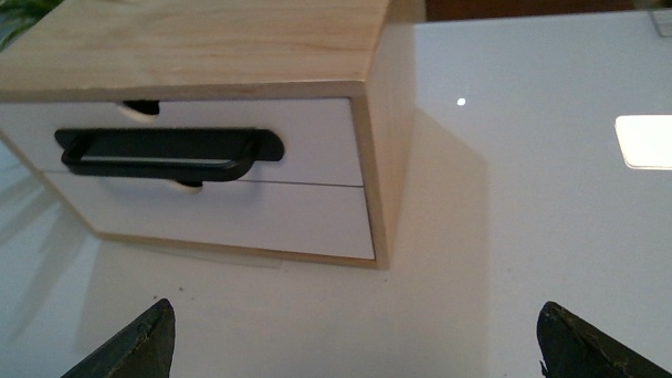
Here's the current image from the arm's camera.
gripper tip distance to the drawer at <318, 129>:
21.3 cm
